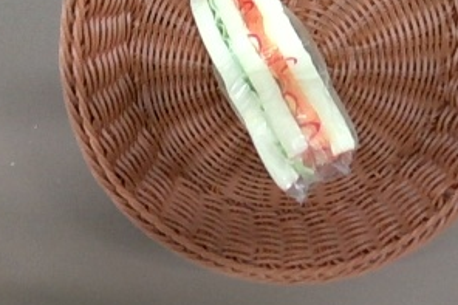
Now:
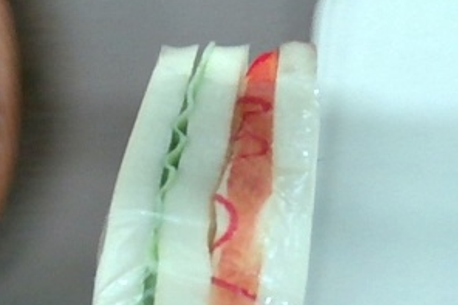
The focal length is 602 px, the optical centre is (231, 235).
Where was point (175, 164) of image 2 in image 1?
out of view
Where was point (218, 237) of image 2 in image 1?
out of view
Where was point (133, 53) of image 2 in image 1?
out of view
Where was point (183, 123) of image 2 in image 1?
out of view
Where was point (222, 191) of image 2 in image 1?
out of view
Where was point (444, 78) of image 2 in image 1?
out of view
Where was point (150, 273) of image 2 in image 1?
out of view
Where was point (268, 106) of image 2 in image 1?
out of view
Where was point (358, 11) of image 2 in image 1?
out of view
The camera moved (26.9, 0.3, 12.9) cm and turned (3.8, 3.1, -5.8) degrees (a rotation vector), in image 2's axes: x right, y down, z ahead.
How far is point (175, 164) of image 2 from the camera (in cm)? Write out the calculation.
In image 1: out of view, so can't triangulate
Estimated depth: about 14.3 cm
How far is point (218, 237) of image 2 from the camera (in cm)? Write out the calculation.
In image 1: out of view, so can't triangulate
Estimated depth: about 13.3 cm
